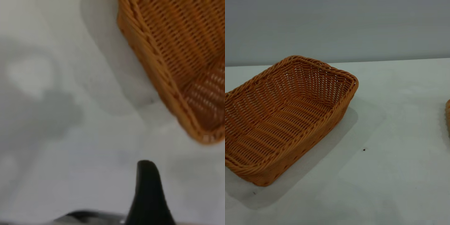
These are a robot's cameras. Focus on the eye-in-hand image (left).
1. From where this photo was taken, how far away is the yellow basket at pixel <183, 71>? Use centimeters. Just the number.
39.3
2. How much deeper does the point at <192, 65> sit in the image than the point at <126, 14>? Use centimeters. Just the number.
12.9
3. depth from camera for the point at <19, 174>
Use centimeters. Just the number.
32.9
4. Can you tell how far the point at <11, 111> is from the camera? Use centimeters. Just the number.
32.0
